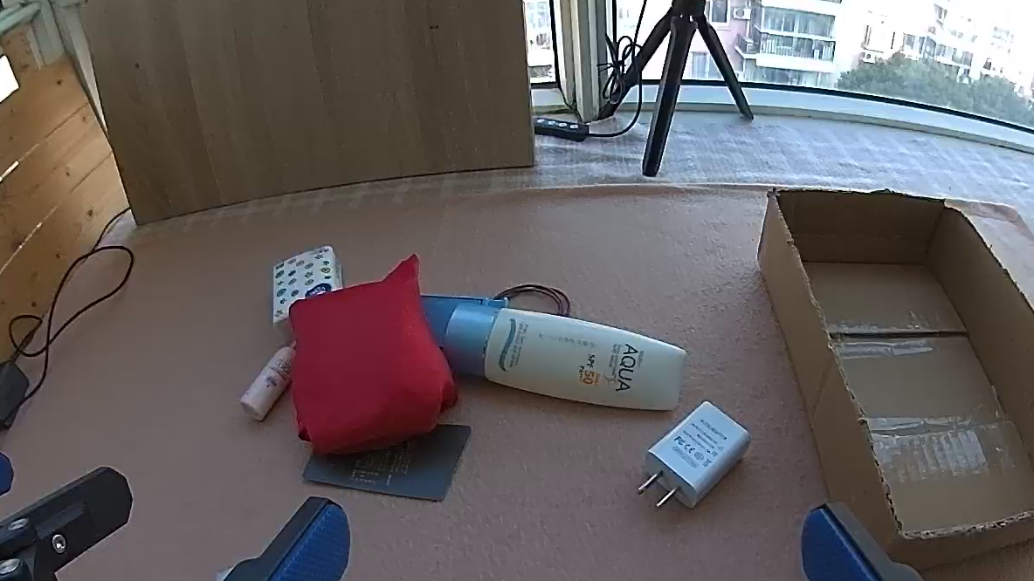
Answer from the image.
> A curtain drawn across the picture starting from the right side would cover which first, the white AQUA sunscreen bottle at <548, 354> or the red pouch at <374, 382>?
the white AQUA sunscreen bottle
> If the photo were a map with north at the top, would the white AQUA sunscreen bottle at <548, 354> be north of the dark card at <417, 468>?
yes
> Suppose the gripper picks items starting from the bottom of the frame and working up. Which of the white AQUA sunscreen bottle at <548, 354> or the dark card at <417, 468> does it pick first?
the dark card
